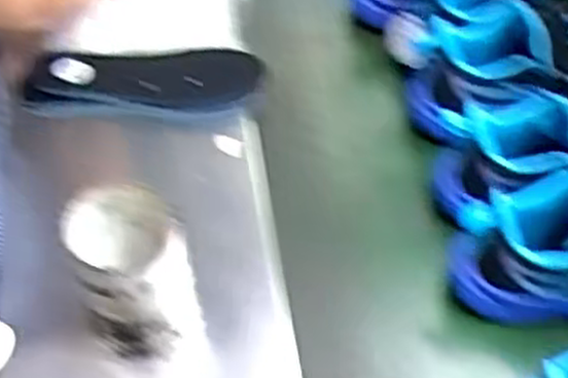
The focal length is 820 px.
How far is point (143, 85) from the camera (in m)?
0.785
